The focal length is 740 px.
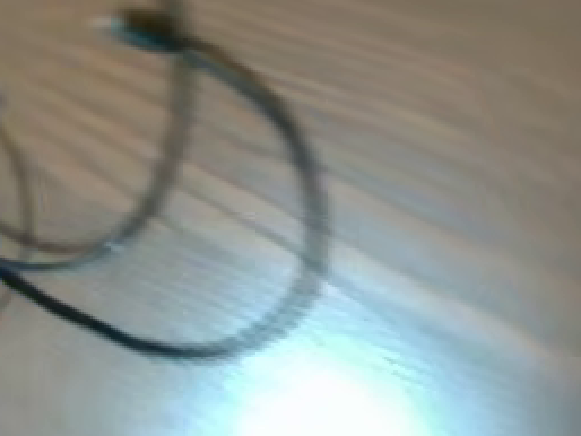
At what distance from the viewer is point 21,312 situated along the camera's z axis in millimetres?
409

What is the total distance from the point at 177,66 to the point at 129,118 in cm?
3.7

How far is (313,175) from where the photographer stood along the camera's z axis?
1.081 ft

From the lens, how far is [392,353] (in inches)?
12.80

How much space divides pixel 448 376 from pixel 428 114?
11.3cm

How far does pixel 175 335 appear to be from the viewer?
370mm

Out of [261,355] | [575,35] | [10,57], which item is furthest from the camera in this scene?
[10,57]

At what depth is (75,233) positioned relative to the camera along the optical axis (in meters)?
0.387

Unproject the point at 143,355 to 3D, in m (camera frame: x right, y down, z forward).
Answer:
(-0.074, 0.069, 0.379)

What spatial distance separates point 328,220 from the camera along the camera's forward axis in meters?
0.329

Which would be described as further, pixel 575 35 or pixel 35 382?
pixel 35 382

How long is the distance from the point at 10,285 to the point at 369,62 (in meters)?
0.235

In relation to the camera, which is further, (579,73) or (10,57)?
(10,57)

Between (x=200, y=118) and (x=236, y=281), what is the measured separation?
7.9cm

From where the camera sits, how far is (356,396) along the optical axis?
0.335 m

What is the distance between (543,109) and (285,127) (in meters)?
0.112

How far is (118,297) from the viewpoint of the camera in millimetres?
381

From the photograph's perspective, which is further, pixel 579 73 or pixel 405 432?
pixel 405 432

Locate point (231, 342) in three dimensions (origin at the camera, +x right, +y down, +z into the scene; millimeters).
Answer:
(-28, 59, 357)

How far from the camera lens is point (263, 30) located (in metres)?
0.330

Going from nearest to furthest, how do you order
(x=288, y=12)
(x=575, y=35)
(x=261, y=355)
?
1. (x=575, y=35)
2. (x=288, y=12)
3. (x=261, y=355)

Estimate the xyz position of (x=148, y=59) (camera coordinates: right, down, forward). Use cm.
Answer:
(-6.9, -7.7, 35.7)

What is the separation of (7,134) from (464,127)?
244mm
